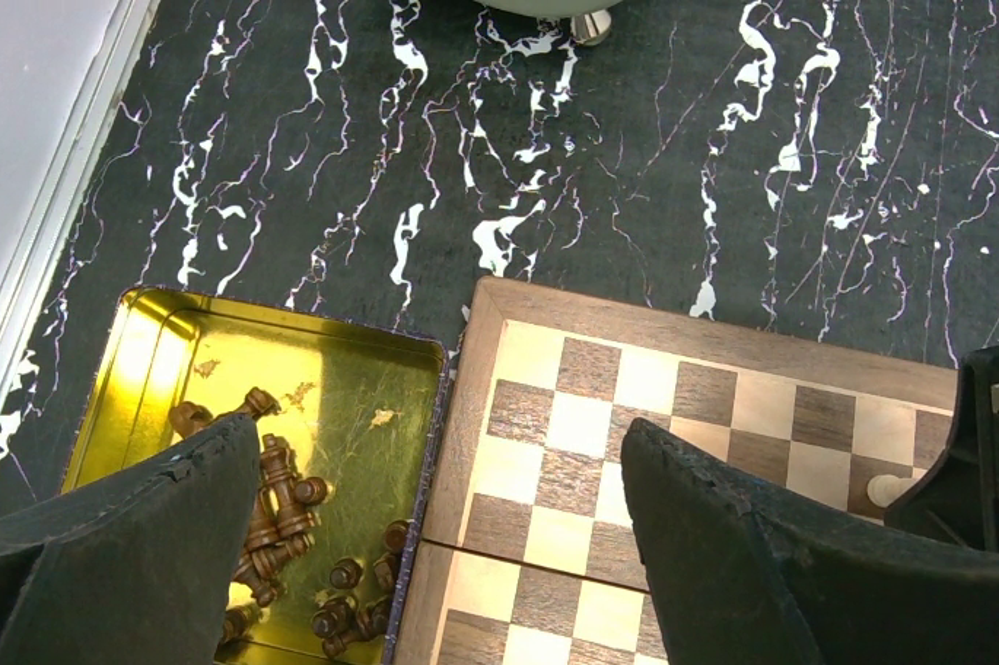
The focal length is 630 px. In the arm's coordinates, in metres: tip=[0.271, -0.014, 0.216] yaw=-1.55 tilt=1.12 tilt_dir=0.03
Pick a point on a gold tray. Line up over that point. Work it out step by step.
Gold tray: at (199, 346)
Where the gripper would land: (450, 474)
Offset right in the picture ≈ -0.145 m
Offset up in the picture ≈ 0.074 m
Picture right, in the arm's axes = (cos(yaw), sin(yaw)) = (cos(-1.55), sin(-1.55)) = (0.021, -1.000)
Picture up, in the arm's axes = (-sin(yaw), cos(yaw)) = (1.000, 0.021)
Move = offset right * picture right + offset up * picture up = -0.145 * (0.021, -1.000) + 0.074 * (1.000, 0.021) = (0.071, 0.147) m
New position = tip + move = (0.271, -0.014) + (0.071, 0.147) = (0.342, 0.133) m
Length of the move = sqrt(0.071^2 + 0.147^2) = 0.163 m
Lined up before moving (within 0.02 m)? 0.163 >= 0.02, so no
